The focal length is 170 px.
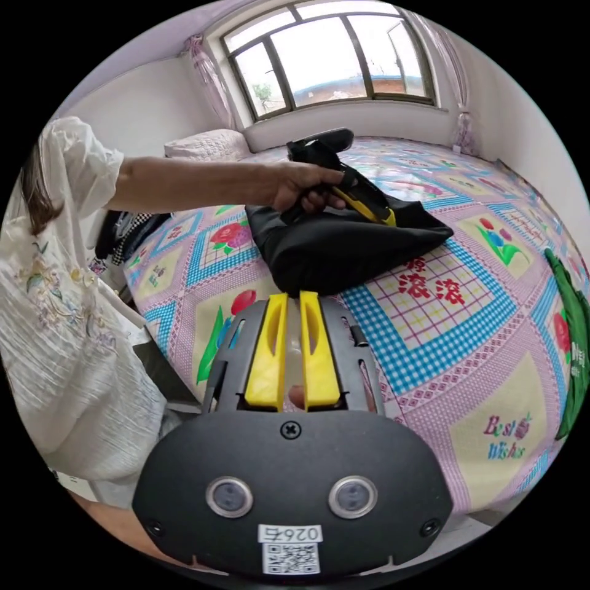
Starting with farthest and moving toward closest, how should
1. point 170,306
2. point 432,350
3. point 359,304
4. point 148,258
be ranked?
point 148,258 → point 170,306 → point 359,304 → point 432,350

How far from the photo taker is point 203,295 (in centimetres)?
30.6

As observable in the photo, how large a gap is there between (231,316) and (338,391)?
0.23 meters

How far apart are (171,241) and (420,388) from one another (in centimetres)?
78.9

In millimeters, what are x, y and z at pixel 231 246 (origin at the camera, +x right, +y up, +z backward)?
(-147, 122, -377)

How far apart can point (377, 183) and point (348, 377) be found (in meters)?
0.57

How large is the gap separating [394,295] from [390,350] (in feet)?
0.25

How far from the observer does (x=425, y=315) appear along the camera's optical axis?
17.8cm

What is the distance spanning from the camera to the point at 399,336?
0.575 feet

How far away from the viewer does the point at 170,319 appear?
300mm

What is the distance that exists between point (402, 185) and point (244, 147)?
2.15m

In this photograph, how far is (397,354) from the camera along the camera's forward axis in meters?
0.17

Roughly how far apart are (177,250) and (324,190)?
49.0cm

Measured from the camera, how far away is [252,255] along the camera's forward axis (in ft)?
1.09

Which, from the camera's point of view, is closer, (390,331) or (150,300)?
(390,331)

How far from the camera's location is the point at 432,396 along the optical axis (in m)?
0.13

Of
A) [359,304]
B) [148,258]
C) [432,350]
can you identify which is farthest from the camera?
[148,258]

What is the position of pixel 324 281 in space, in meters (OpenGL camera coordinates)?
(0.038, 0.023, -0.216)

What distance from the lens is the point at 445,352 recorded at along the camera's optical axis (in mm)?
146

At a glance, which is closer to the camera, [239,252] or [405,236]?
[405,236]

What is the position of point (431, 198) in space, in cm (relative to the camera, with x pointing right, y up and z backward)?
(36.6, 26.7, -32.5)

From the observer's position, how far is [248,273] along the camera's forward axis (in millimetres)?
304
